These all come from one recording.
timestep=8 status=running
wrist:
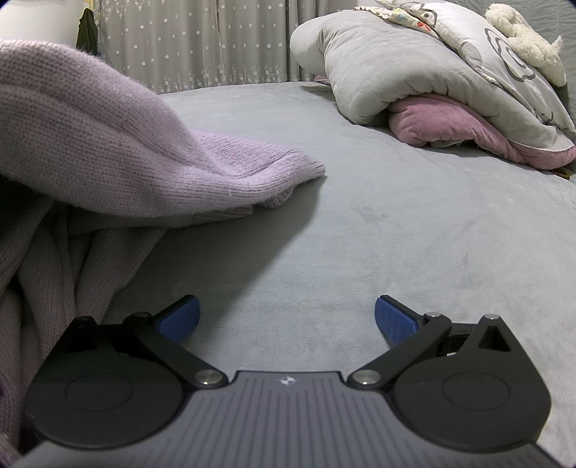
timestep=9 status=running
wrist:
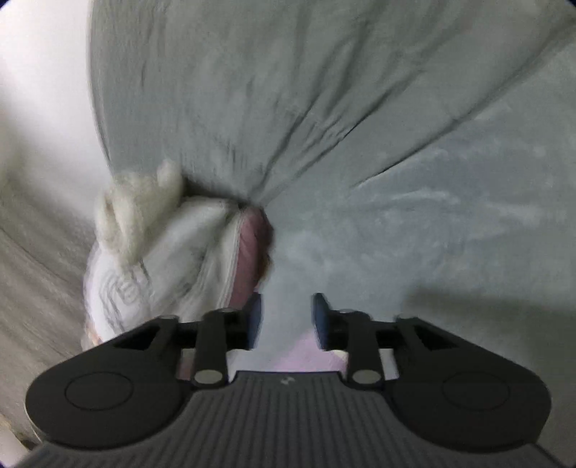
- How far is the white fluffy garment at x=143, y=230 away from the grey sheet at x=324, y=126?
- Roughly 38.7 centimeters.
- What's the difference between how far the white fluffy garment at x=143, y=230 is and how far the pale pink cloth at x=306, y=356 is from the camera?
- Roughly 20.2 centimeters.
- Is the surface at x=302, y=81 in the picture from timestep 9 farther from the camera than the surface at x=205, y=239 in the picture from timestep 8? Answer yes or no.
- Yes.
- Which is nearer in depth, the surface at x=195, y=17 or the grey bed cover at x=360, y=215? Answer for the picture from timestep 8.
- The grey bed cover at x=360, y=215.
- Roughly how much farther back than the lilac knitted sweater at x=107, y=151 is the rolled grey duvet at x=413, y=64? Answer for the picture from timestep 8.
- Roughly 25.3 centimeters.
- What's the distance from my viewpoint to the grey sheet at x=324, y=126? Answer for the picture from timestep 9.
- Roughly 28.9 centimeters.
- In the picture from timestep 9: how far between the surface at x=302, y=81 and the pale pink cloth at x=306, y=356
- Roughly 29.3 centimeters.
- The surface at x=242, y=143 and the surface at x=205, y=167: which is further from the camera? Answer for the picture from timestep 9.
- The surface at x=205, y=167.
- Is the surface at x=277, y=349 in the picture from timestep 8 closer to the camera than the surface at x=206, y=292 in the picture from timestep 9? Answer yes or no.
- Yes.
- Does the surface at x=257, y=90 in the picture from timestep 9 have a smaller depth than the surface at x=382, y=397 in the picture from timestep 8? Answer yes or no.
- No.
